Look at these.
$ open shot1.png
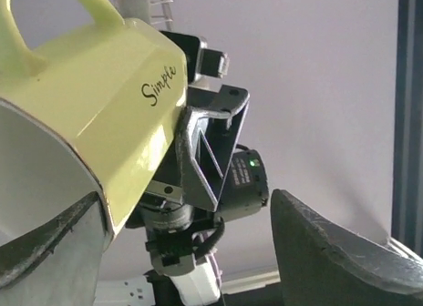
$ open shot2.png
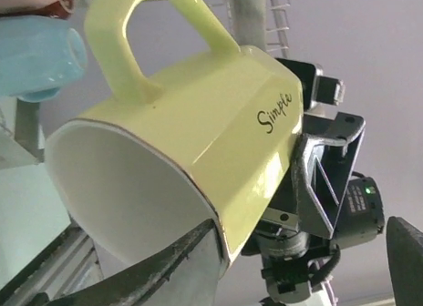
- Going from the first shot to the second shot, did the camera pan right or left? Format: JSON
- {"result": "left"}
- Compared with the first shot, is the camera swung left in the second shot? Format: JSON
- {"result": "yes"}
